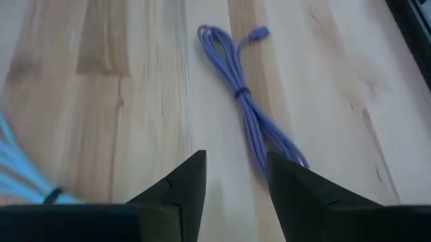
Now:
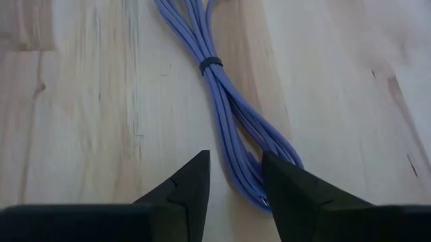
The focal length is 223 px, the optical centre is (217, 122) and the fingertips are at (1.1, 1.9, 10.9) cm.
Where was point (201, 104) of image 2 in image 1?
[234, 122]
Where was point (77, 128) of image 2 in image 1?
[147, 133]
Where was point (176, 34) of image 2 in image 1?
[217, 69]
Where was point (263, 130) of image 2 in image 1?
[280, 140]
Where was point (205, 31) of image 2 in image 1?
[239, 69]
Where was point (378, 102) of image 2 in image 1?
[355, 127]
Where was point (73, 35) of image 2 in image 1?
[143, 66]
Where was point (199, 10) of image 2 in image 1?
[234, 53]
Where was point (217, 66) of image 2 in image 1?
[249, 95]
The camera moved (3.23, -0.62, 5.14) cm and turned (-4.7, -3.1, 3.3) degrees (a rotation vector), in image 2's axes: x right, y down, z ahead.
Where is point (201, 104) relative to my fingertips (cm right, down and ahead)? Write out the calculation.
Match in image 1: (234, 122)
Lens distortion: small
Without the rotation = (234, 122) rotated by (4.7, 3.1, -3.3) degrees = (246, 102)
Parallax in x = 246 - 201 = 45 px
Pixels from centre = 246 - 217 = 29 px
Depth = (focal length * move right - pixels from centre * move ahead) / parallax = (223 * 3.23 - 29 * 5.14) / 45 = (720.29 - 149.06) / 45 = 571.23 / 45 = 12.7 cm
Right of the camera = (x - centre x) * depth / focal length = (201 - 217) * 12.7 / 223 = -0.9 cm
Down from the camera = (y - centre y) * depth / focal length = (104 - 122) * 12.7 / 223 = -1.0 cm
Offset = (right, down, depth) - fingertips = (-0.9, -1.0, 12.7) - (1.1, 1.9, 10.9) = (-2.0, -2.9, 1.8) cm
Between the fingers? no
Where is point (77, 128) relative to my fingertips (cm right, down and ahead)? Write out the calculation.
Match in image 1: (147, 133)
Lens distortion: small
Without the rotation = (147, 133) rotated by (4.7, 3.1, -3.3) degrees = (160, 118)
Parallax in x = 160 - 77 = 83 px
Pixels from centre = 160 - 217 = -57 px
Depth = (focal length * move right - pixels from centre * move ahead) / parallax = (223 * 3.23 - (-57) * 5.14) / 83 = (720.29 - (-292.98)) / 83 = 1013.27 / 83 = 12.2 cm
Right of the camera = (x - centre x) * depth / focal length = (77 - 217) * 12.2 / 223 = -7.7 cm
Down from the camera = (y - centre y) * depth / focal length = (128 - 122) * 12.2 / 223 = 0.3 cm
Offset = (right, down, depth) - fingertips = (-7.7, 0.3, 12.2) - (1.1, 1.9, 10.9) = (-8.8, -1.6, 1.3) cm
Between the fingers? no
